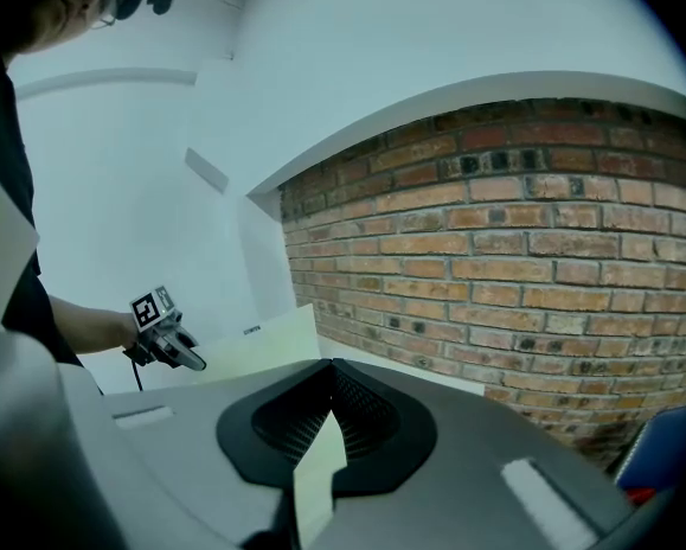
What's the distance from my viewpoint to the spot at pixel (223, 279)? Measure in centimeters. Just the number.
68.5
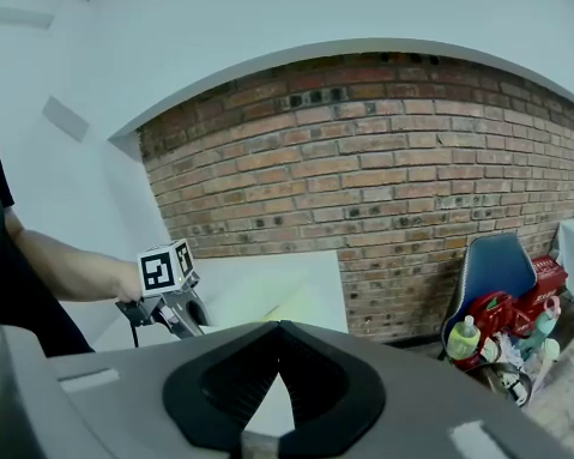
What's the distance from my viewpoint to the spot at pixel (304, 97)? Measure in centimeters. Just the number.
51.8
